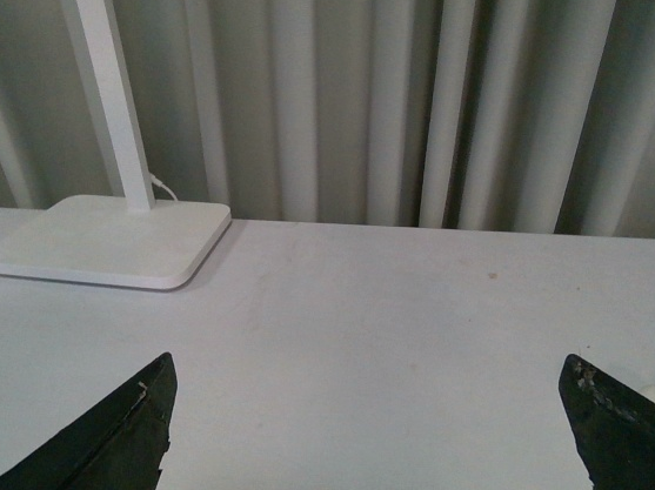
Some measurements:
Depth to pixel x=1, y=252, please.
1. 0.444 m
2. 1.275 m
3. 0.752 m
1.
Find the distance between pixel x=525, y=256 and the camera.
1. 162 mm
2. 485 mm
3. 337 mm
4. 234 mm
2.
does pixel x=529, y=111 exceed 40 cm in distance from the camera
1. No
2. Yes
2.
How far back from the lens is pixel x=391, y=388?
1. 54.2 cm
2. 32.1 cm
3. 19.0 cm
2.
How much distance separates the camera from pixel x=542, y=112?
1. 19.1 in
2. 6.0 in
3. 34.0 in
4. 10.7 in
1.
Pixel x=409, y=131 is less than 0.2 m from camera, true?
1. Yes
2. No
2.
